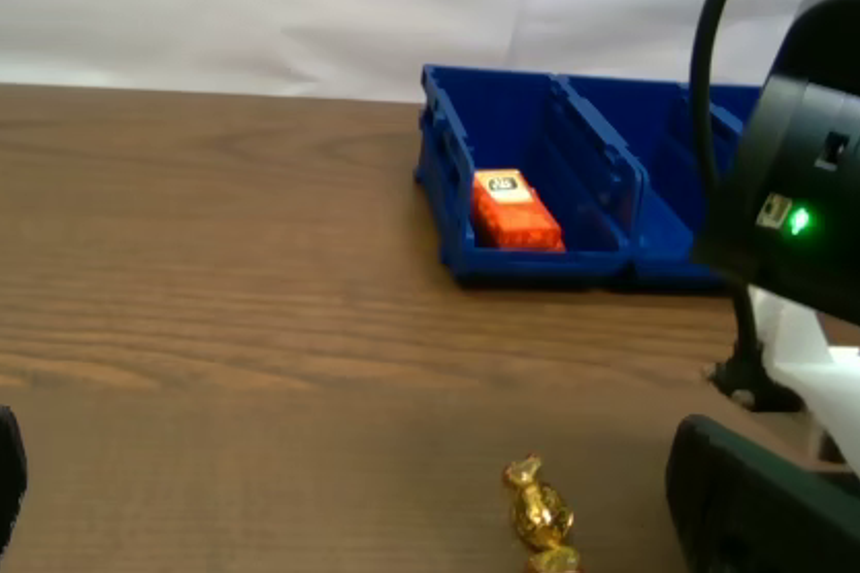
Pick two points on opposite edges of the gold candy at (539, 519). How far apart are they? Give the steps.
True span ≈ 2.4 cm
Opposite edges: (514, 525), (572, 512)
Span in the image = √((572 - 514)² + (525 - 512)²) = 59 px
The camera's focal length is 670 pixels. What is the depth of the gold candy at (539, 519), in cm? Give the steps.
Depth = focal length · true span / span in the image = 670 · 2.4 / 59 = 27.3 cm
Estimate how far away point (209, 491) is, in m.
0.272
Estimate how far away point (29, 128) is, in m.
0.525
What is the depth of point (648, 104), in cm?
49.1
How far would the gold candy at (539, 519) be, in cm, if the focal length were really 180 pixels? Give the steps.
Depth = focal length · true span / span in the image = 180 · 2.4 / 59 = 7.3 cm
